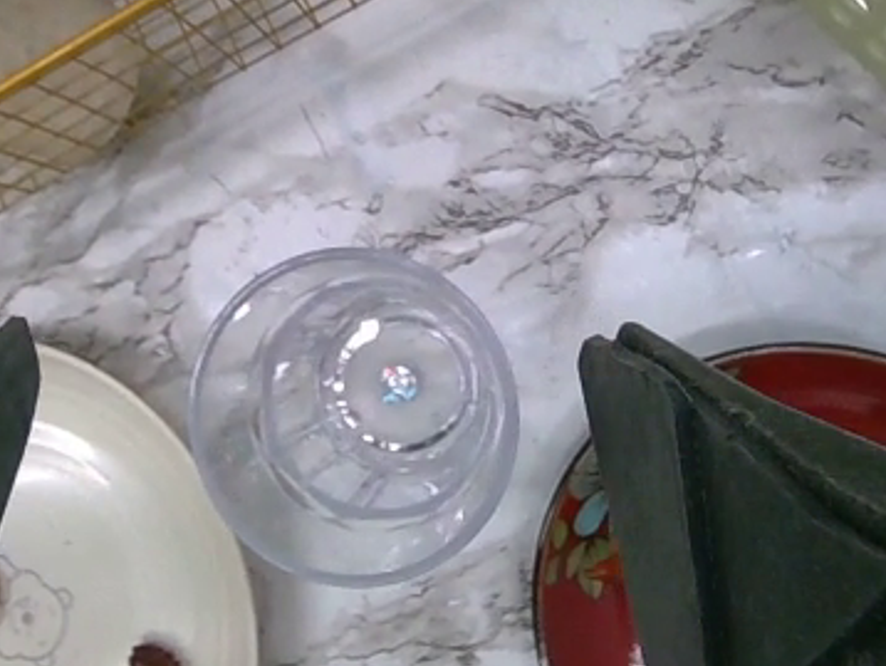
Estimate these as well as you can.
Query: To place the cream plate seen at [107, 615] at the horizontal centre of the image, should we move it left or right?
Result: right
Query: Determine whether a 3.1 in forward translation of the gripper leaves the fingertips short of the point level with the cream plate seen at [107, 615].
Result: No
